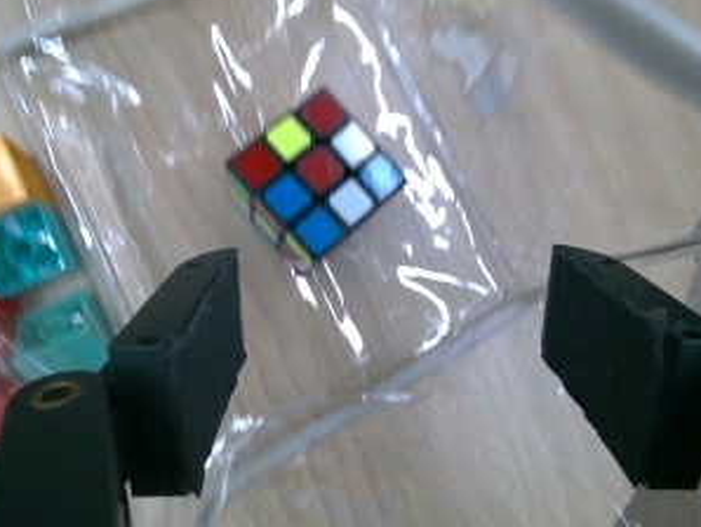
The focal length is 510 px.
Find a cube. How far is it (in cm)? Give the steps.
Location: (314, 177)
Edge pixels: (267, 129), (354, 228)
Span in the image = √((354 - 267)² + (228 - 129)²) = 132 px
Physical span ≈ 5.6 cm
Depth = focal length · physical span / span in the image = 510 · 5.6 / 132 = 21.6 cm
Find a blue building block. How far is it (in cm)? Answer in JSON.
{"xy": [64, 332], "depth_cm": 21.5}
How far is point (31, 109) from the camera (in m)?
0.26
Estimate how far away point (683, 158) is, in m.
0.32
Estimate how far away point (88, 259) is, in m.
0.25
